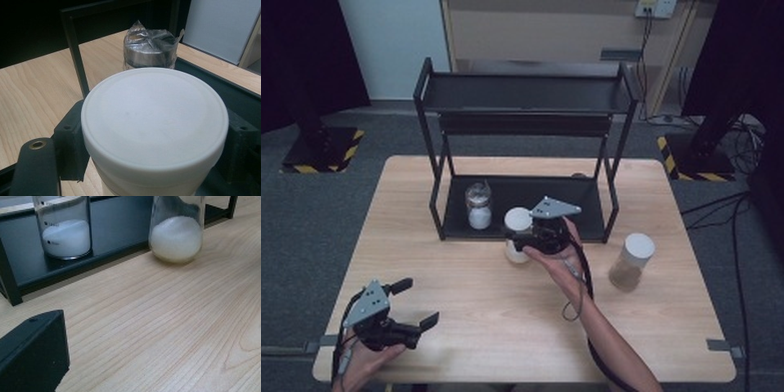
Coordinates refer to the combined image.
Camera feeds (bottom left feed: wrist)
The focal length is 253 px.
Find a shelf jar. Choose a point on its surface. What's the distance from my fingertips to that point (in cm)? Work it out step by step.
Where the fingertips would meet: pixel (181, 319), depth ~ 11.4 cm
Shelf jar: pixel (60, 218), depth ~ 26.1 cm
Forward = object depth - fingertip depth = 26.1 - 11.4 = 14.7 cm
Right of the fingertips ~ -11.3 cm
Down from the fingertips ~ -9.6 cm
Distance = sqrt(forward**2 + right**2 + down**2) = sqrt(14.7**2 + (-11.3)**2 + (-9.6)**2) = 20.9 cm
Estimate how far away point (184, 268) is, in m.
0.311
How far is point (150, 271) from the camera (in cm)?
29.9
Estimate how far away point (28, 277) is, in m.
0.257
